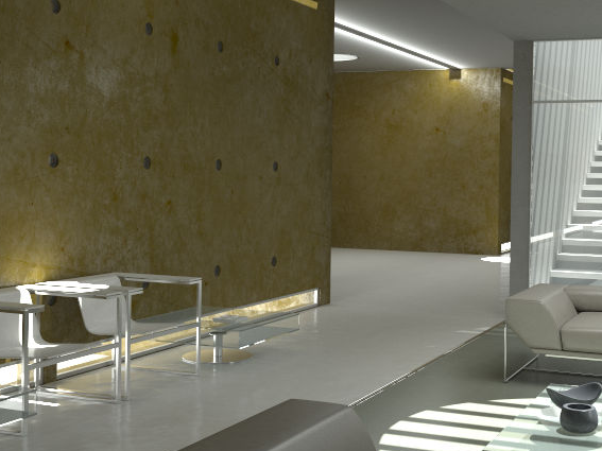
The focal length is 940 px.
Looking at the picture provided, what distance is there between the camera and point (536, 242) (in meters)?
8.87

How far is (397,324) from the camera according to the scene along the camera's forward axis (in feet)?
28.7

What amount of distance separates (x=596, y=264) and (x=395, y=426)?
4127 millimetres

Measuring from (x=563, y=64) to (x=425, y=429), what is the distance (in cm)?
475

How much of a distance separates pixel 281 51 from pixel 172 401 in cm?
420

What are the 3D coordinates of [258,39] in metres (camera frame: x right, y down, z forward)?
(-0.38, -1.69, 8.58)

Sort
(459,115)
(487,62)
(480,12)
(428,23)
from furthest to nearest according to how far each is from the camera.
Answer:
(459,115)
(487,62)
(428,23)
(480,12)

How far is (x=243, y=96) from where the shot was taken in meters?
8.38

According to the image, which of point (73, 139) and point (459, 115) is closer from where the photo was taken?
point (73, 139)

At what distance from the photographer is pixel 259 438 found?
115 inches

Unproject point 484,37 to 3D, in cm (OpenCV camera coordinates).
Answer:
(252, -258, 1269)

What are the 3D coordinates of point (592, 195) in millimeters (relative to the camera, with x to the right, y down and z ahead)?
(2731, -275, 8612)

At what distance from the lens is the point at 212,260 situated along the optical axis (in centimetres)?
805

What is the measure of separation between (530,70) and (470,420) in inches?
178

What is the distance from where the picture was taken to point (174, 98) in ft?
24.4

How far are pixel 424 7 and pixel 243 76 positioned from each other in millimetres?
3135

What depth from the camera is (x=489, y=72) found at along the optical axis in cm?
1622

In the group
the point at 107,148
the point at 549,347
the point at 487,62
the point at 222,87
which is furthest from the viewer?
the point at 487,62

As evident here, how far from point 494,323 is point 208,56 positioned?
142 inches

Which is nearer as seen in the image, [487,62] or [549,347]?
[549,347]

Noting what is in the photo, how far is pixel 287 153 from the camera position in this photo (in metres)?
9.15

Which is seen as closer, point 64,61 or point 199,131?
point 64,61

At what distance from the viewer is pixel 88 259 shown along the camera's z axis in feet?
21.8
